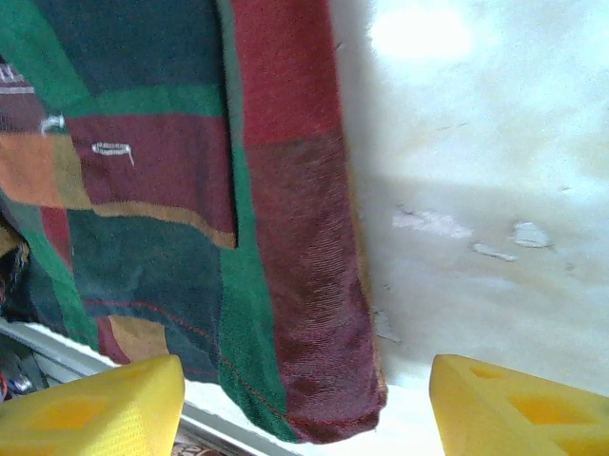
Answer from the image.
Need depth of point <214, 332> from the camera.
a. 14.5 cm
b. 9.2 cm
a. 14.5 cm
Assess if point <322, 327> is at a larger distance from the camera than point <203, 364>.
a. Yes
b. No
b. No
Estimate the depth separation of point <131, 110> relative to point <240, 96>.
2.8 cm
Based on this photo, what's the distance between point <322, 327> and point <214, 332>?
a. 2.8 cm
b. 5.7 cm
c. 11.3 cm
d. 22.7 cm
b. 5.7 cm
